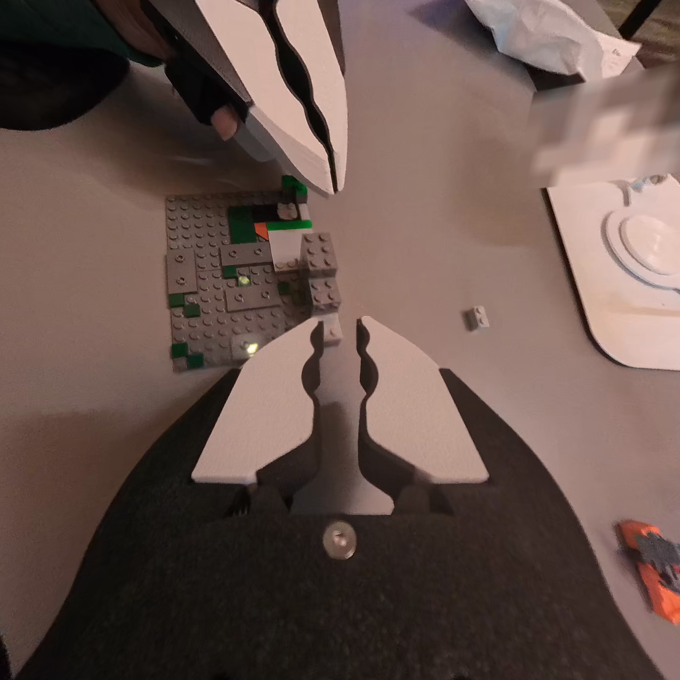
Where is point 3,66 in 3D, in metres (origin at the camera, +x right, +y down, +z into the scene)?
(-0.228, -0.185, 0.193)

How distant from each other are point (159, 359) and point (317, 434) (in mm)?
130

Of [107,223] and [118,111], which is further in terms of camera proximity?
[118,111]

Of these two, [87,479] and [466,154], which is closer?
[87,479]

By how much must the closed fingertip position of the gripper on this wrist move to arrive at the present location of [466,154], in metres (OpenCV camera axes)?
(0.119, -0.167, 0.125)

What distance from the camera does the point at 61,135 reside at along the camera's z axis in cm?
20.5

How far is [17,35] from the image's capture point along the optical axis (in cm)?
19.1

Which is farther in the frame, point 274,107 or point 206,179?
point 206,179

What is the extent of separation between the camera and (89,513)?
0.136 meters

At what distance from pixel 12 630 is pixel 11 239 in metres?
0.201

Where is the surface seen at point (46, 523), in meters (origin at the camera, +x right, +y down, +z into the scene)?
(-0.136, 0.085, 0.132)

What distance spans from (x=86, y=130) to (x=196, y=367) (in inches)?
8.12

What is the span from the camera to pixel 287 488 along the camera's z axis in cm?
7.1

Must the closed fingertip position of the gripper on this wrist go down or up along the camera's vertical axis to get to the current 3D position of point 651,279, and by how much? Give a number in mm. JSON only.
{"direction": "up", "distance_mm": 42}

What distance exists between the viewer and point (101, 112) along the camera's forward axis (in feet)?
0.716

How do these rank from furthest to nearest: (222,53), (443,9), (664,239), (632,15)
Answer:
(632,15), (443,9), (664,239), (222,53)

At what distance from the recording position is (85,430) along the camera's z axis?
14.7 cm

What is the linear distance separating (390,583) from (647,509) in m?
0.240

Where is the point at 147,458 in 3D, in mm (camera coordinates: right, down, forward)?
(-45, 28, 67)

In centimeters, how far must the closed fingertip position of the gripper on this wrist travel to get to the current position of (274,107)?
10.9

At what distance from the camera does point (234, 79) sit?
129 millimetres

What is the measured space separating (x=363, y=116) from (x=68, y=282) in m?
0.270

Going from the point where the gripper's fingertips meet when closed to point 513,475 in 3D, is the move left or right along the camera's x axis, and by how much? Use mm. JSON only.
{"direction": "right", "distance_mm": 39}

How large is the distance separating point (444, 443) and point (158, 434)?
0.488 feet

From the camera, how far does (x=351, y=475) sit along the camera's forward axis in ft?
0.524

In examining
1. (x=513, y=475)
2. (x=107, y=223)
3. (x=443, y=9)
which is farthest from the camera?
(x=443, y=9)

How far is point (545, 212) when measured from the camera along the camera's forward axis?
25.9cm
